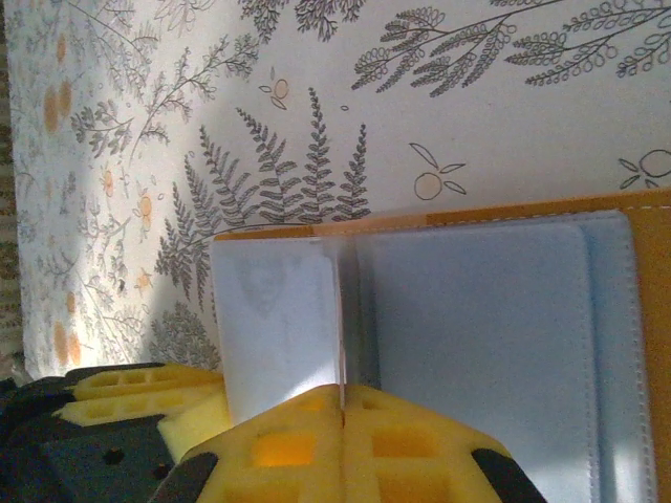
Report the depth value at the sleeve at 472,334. Depth: 10.2 cm.
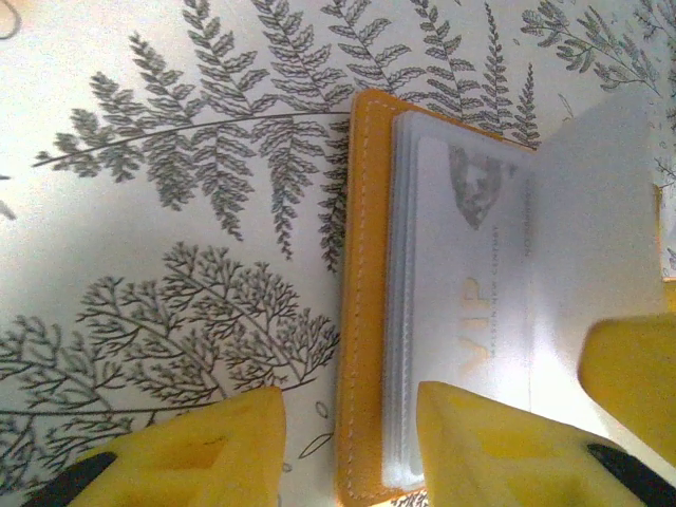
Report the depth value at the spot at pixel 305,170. Depth: 10.4 cm.
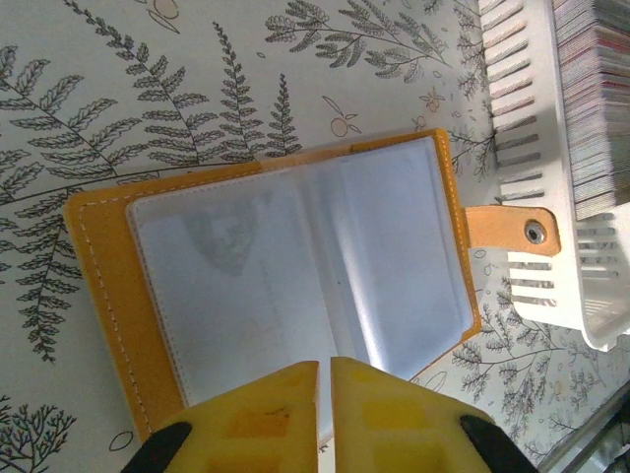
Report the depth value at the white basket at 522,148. Depth: 20.4 cm.
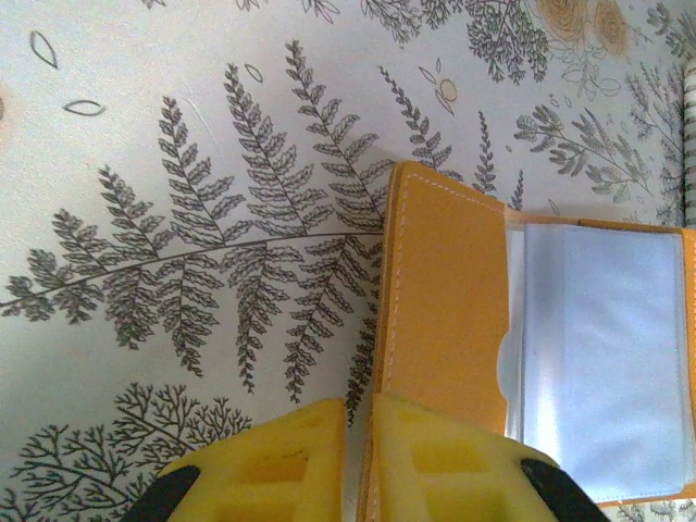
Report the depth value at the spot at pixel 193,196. Depth: 9.5 cm.
